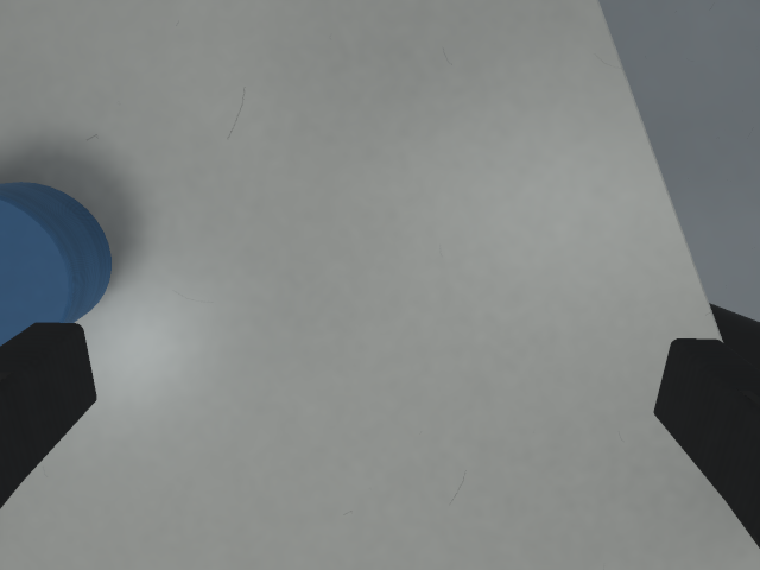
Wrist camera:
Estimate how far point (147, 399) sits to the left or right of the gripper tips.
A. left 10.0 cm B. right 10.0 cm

A

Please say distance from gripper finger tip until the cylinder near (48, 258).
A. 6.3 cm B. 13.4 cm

B

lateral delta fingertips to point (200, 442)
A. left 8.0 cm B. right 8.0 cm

A

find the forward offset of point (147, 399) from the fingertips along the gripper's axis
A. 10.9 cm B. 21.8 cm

A

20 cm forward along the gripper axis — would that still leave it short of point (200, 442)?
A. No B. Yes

A

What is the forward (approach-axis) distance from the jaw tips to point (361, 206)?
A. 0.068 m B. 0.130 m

B

